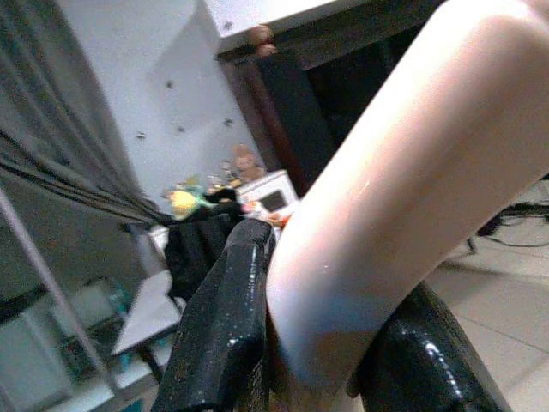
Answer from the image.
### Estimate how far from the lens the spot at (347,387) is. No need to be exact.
around 69 mm

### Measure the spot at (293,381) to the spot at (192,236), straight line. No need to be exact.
around 811 mm

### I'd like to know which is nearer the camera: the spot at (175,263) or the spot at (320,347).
the spot at (320,347)

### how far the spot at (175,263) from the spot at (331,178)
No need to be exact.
around 885 mm

